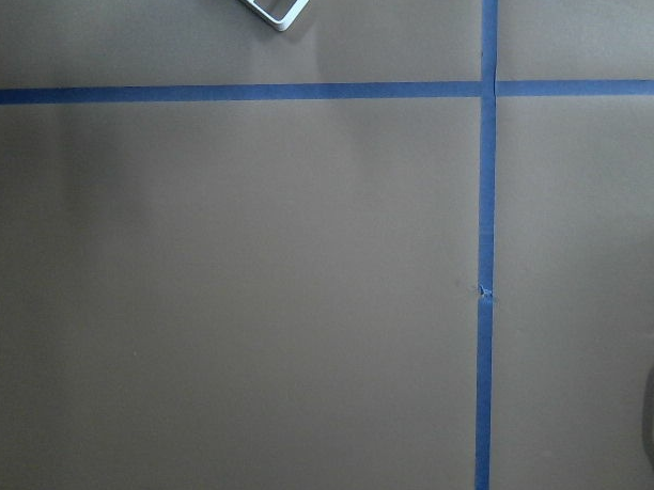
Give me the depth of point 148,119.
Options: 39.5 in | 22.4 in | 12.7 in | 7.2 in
12.7 in
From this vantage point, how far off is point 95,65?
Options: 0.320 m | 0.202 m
0.320 m
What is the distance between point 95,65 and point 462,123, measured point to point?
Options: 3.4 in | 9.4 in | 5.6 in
9.4 in
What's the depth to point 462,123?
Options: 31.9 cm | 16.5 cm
31.9 cm
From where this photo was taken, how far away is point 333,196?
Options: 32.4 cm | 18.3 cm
32.4 cm
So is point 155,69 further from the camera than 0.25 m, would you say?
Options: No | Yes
Yes
